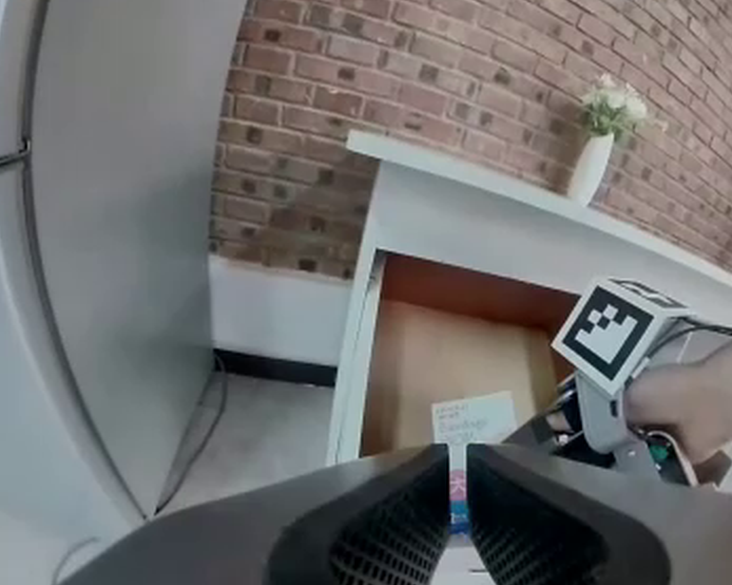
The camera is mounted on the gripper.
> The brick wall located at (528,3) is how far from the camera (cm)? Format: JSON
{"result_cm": 54.2}
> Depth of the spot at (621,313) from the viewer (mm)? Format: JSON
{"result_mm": 157}
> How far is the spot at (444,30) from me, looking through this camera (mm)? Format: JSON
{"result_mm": 600}
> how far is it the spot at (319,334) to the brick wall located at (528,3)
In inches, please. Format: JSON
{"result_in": 41.2}
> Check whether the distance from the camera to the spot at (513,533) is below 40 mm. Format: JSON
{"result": false}
